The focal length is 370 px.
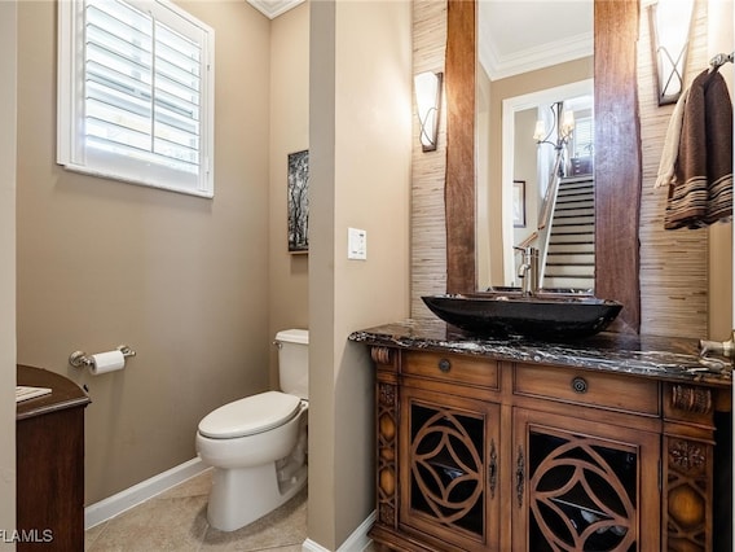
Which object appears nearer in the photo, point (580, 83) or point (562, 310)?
point (562, 310)

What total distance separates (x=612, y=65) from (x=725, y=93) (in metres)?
0.49

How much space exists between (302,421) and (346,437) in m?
0.54

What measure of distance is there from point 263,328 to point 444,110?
170cm

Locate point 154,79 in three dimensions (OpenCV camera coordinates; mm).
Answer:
(-1064, -983, 1905)

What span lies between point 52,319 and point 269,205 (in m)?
1.30

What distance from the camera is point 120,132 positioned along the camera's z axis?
179 cm

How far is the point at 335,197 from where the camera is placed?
53.2 inches

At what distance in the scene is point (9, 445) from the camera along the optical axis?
0.69 metres

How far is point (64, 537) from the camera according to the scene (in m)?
1.05

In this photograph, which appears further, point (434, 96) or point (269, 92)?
point (269, 92)

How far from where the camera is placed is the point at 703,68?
1242mm

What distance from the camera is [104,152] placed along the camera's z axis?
5.71ft

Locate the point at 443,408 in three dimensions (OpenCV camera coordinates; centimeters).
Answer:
(27, 46, 130)

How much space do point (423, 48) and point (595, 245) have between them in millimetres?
1236

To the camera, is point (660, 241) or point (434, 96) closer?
point (660, 241)

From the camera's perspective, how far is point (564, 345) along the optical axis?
113 centimetres

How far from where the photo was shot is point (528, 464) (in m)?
1.14

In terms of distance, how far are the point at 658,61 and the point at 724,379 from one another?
1.12m

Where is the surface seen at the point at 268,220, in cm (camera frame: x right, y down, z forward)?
(-66, -37, 252)

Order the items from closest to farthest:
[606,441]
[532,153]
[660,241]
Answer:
[606,441]
[660,241]
[532,153]

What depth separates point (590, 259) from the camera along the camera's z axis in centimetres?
143

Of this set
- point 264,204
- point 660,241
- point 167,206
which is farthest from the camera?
point 264,204
